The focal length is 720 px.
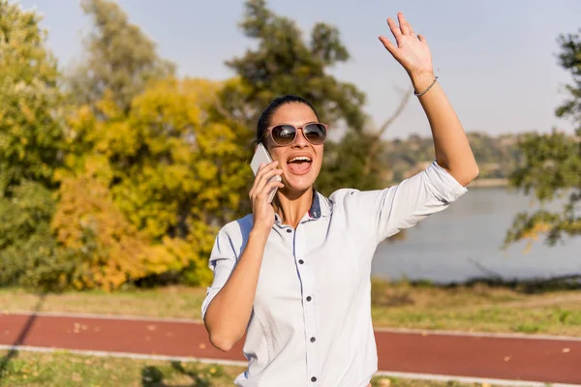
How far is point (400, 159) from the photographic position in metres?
35.3

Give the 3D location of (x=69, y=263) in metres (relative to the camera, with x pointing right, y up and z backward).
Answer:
(-6.37, -2.02, -20.77)

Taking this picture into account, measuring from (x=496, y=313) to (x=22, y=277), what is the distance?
47.3 feet

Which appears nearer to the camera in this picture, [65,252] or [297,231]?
[297,231]

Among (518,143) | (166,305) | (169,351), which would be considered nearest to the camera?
(169,351)

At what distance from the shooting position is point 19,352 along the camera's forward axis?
31.4 ft

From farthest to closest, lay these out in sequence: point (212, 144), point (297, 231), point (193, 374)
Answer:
1. point (212, 144)
2. point (193, 374)
3. point (297, 231)

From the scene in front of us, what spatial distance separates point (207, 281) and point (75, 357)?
57.5 feet

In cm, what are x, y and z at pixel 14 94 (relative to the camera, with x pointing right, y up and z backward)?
(-843, 303, -2200)

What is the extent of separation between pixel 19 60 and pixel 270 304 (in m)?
21.7

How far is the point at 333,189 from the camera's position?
2598 cm

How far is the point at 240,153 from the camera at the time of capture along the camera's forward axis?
26.6m

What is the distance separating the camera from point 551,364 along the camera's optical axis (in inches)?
337

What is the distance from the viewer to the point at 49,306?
15.0 m

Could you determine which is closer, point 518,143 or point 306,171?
point 306,171

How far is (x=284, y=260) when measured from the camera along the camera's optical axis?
2424 mm

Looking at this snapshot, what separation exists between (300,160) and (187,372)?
6255 millimetres

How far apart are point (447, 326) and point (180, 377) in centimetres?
473

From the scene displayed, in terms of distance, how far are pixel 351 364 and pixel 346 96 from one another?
24594 mm

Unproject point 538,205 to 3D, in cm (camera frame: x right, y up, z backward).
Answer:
(740, -36, -2148)

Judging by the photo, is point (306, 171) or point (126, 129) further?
point (126, 129)

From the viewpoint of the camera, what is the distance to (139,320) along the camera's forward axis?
12.9m

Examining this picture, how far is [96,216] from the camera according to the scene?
69.9 ft
